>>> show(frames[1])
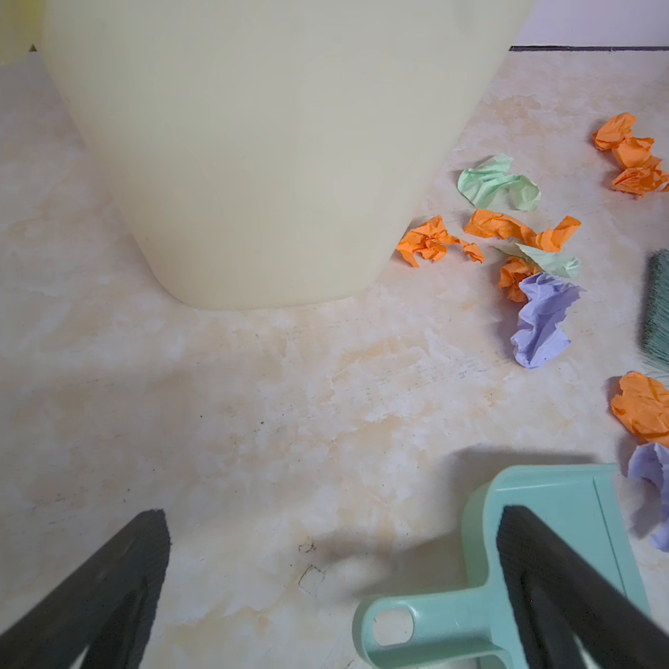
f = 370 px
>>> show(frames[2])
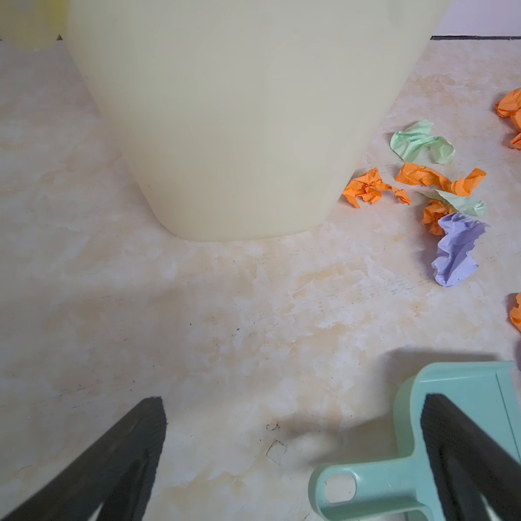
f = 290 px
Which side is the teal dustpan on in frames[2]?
Right.
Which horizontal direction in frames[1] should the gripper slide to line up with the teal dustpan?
Right.
